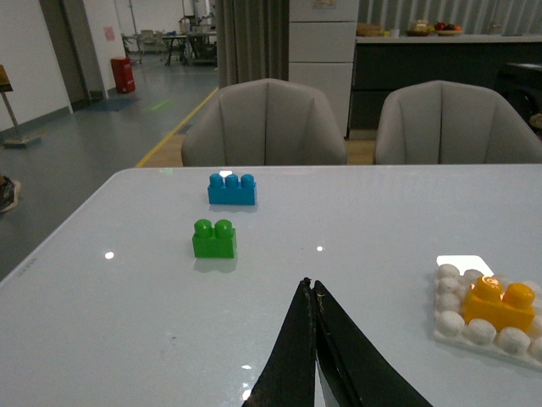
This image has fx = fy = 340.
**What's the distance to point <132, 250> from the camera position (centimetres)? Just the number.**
56.3

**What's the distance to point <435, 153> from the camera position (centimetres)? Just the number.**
100.3

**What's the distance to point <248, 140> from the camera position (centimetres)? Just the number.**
104.8

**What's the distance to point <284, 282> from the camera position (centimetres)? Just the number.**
48.8

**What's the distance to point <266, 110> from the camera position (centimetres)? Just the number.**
103.1

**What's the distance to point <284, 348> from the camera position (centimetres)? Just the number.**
7.1

